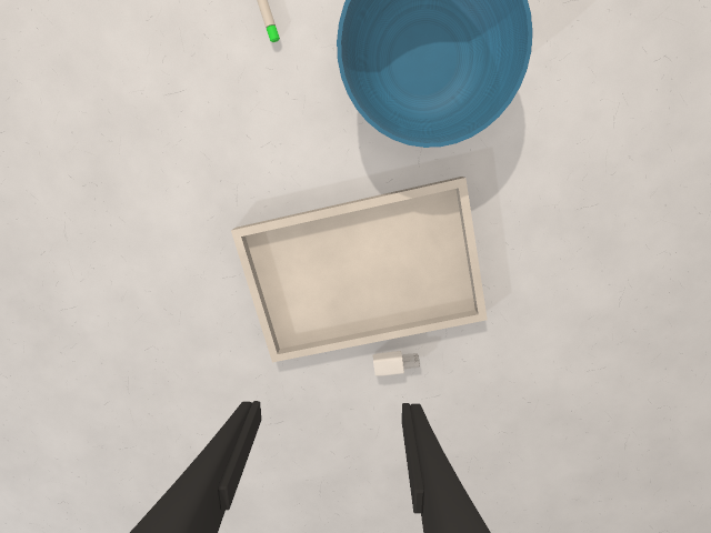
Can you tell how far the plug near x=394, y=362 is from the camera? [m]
0.38m
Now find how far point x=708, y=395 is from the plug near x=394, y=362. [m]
0.31m
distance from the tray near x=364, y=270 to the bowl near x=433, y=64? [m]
0.17m
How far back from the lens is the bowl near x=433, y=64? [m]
0.32m
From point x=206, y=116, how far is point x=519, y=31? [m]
0.24m
